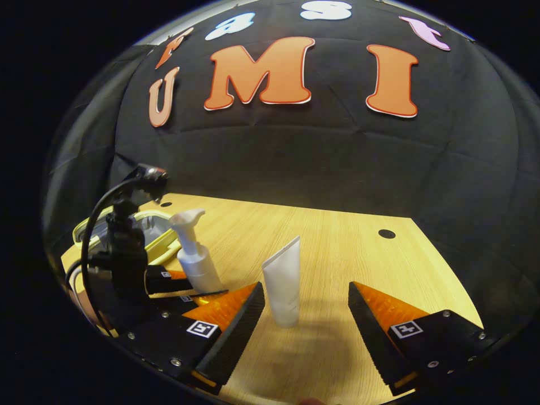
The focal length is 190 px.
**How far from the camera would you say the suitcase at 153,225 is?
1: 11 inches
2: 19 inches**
2

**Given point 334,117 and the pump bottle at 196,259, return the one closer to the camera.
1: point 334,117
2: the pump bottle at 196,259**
2

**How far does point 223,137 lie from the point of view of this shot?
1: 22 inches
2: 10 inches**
1

